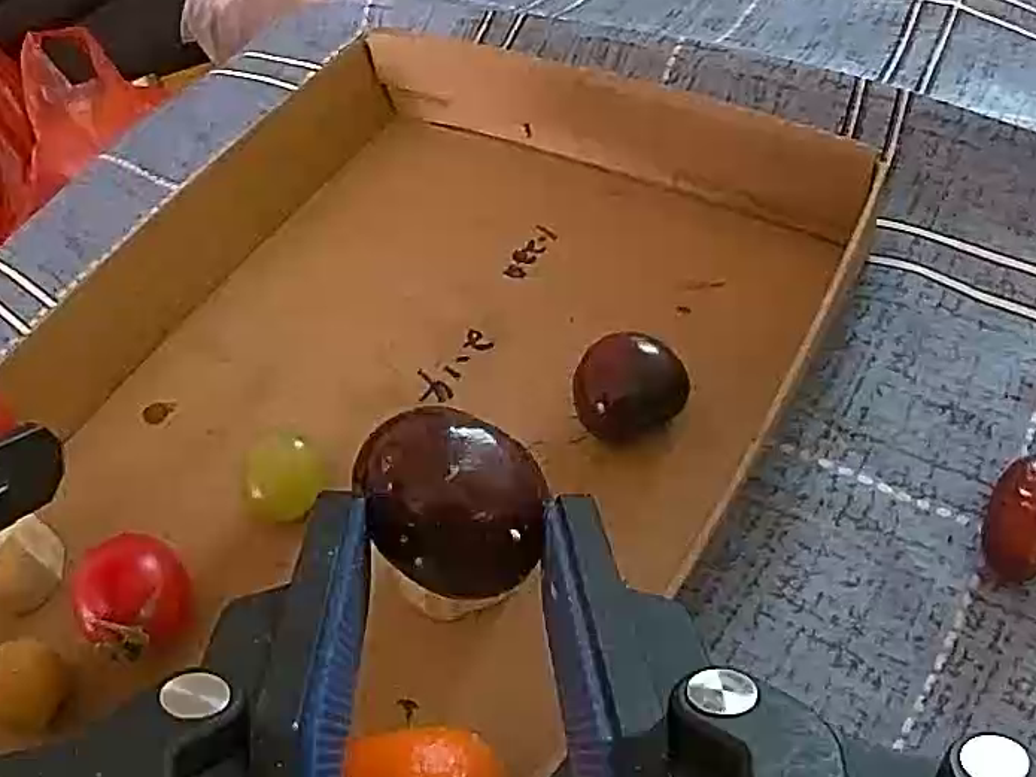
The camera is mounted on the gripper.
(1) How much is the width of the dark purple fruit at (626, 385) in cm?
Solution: Around 2.9 centimeters.
